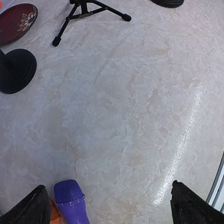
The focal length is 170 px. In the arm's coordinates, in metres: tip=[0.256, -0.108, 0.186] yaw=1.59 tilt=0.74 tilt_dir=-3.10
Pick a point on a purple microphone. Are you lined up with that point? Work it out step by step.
Purple microphone: at (68, 198)
Spot straight below the gripper: (112, 172)
Offset right in the image ≈ -0.064 m
Offset up in the image ≈ -0.037 m
Image right, in the arm's axes = (cos(yaw), sin(yaw)) = (cos(1.59), sin(1.59)) = (-0.019, 1.000)
Image up, in the arm's axes = (-sin(yaw), cos(yaw)) = (-1.000, -0.019)
Move = offset right × image right + offset up × image up = -0.064 × (-0.019, 1.000) + (-0.037) × (-1.000, -0.019) = (0.038, -0.063) m
Target = tip + move = (0.256, -0.108) + (0.038, -0.063) = (0.294, -0.171) m
Length of the move = √(0.038² + (-0.063)²) = 0.074 m
Lined up (within 0.02 m)? 0.074 ≥ 0.02, so no
